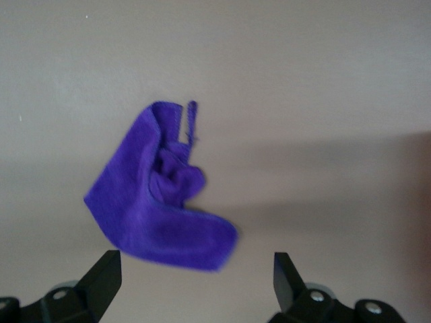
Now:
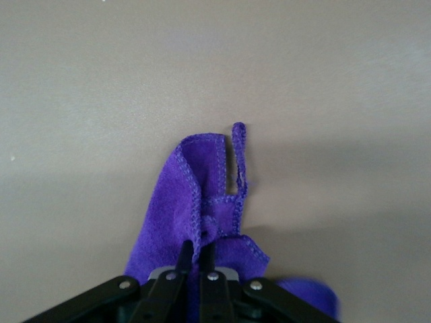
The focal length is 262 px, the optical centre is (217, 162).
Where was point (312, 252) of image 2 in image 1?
[216, 188]
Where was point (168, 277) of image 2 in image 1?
on the gripper
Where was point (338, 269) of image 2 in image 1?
[232, 199]
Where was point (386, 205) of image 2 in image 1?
[261, 160]
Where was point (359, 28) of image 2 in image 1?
[247, 49]
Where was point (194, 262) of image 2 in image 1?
on the gripper
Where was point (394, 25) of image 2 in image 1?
[268, 50]
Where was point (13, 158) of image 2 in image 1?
[20, 118]
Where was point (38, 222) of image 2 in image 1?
[37, 163]
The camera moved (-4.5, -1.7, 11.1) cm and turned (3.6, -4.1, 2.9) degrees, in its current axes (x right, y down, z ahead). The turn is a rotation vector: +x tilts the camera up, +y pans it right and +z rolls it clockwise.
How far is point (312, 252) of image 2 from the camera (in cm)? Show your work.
Match in image 1: (216, 188)
Lens distortion: small
Corrected for the turn = (216, 188) rotated by (-3.6, 4.1, -2.9) degrees = (237, 204)
Disparity in x = 237 - 312 = -75 px
Pixels from centre = 237 - 217 = 20 px
Depth = (focal length · move right - pixels from centre · move ahead) / disparity = (262 · (-4.5) - 20 · 11.1) / (-75) = (-1179 - 222) / (-75) = -1401 / (-75) = 18.7 cm
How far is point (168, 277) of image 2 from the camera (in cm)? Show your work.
Match in image 1: it moves with the camera, so can't triangulate
Depth ≈ 11.6 cm
